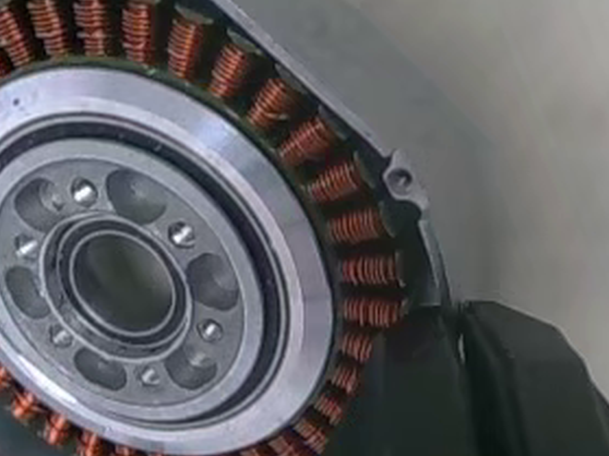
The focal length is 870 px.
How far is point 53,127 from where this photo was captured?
0.359ft

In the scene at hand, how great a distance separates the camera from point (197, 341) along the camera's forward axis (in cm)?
11.7

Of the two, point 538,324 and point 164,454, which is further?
point 164,454

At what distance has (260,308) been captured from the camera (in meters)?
0.11

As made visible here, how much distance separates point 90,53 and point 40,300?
39mm

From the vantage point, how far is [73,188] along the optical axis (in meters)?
0.11

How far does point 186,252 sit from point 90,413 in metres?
0.03

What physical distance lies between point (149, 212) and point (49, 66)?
2.1 cm

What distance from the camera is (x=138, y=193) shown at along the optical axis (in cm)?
11.2

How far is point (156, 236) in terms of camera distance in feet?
0.37

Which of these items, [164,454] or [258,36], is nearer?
[258,36]

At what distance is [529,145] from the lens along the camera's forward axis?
112mm

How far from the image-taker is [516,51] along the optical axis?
4.27 inches

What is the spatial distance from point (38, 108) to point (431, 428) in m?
0.07

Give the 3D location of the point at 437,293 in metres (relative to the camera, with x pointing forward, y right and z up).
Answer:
(0.098, 0.015, -0.008)

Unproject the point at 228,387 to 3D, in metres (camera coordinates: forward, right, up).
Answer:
(0.117, -0.010, -0.022)

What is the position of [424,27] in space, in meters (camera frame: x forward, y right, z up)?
(0.112, 0.016, 0.026)

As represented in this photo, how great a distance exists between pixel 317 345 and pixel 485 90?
0.04 m

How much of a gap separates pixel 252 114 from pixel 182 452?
0.176 feet

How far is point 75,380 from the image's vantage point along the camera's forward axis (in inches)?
5.00
